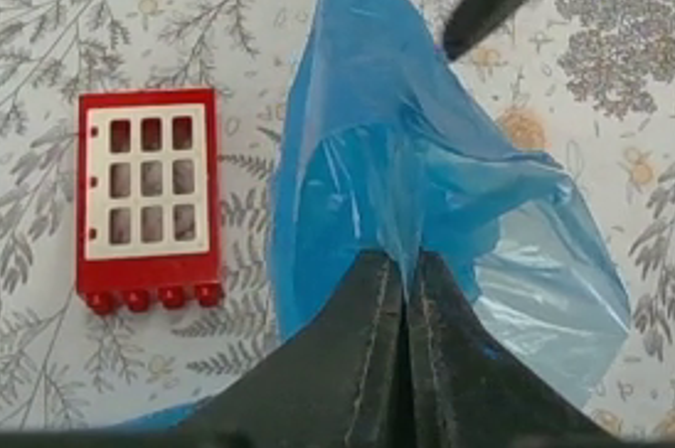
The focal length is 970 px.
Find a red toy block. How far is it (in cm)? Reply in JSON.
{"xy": [146, 141], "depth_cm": 45.4}
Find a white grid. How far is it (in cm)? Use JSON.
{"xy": [146, 193], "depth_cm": 44.5}
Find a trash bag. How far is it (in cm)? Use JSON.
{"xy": [397, 166], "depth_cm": 15.6}
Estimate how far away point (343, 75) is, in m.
0.177
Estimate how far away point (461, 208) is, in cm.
16.4
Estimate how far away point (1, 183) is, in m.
0.469
